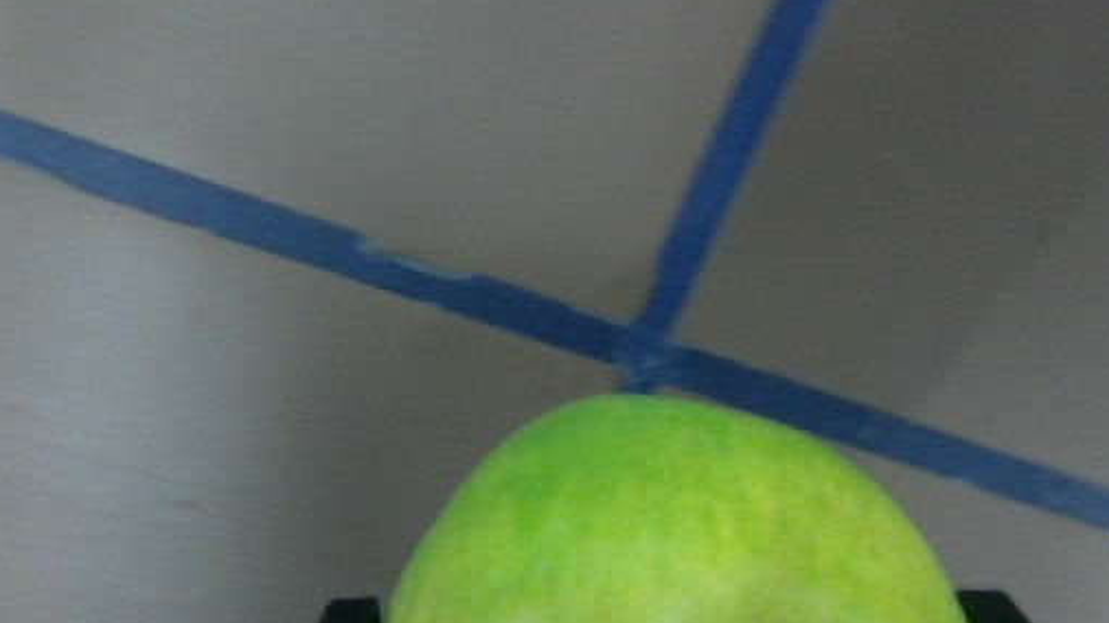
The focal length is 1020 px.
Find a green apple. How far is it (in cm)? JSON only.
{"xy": [667, 588], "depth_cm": 12.5}
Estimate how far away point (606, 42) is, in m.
0.20
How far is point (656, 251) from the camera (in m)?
0.21
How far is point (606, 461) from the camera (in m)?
0.14
